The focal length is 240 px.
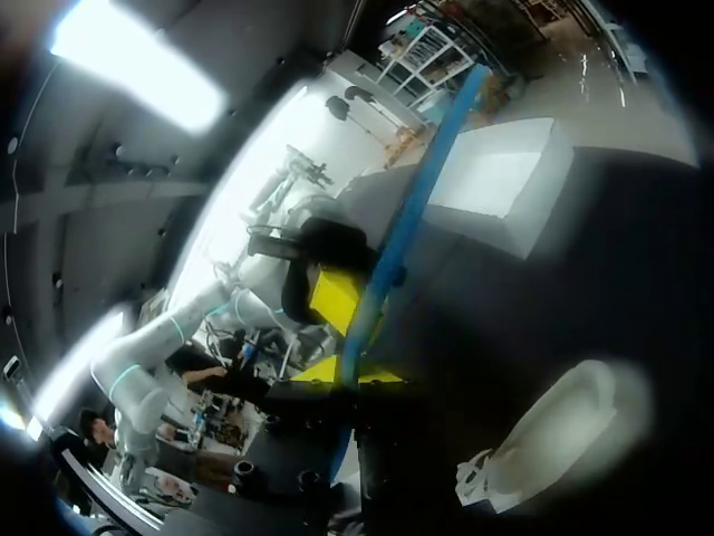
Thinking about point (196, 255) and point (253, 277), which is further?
point (196, 255)

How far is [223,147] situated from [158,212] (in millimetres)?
1674

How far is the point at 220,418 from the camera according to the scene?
3.079 metres

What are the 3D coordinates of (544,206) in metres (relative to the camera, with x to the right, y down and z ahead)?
(0.338, -0.112, 0.292)

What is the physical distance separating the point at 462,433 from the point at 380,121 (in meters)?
4.972

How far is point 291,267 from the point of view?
212 millimetres

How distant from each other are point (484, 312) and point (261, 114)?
15.487ft

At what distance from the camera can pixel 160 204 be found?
9.137 feet

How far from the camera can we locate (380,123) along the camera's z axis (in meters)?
4.026

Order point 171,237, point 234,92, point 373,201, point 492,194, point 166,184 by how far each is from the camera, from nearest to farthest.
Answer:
1. point 492,194
2. point 373,201
3. point 166,184
4. point 234,92
5. point 171,237

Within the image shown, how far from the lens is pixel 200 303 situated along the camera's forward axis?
0.559m

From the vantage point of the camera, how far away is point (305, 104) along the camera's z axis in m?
3.632

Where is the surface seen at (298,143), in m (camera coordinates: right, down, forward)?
(-0.949, -2.354, 3.853)

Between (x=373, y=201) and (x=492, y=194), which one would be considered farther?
(x=373, y=201)

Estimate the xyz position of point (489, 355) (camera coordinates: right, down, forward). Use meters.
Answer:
(0.210, 0.128, 0.293)

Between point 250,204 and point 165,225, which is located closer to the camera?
point 250,204

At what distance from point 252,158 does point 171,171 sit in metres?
1.575

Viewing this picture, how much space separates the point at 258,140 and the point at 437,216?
429.7cm

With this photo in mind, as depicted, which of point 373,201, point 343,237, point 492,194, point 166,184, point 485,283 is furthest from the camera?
point 166,184

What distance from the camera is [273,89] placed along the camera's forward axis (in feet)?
11.003

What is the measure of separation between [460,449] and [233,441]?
14.148ft

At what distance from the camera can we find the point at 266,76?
3.177m

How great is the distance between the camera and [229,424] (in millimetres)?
3063
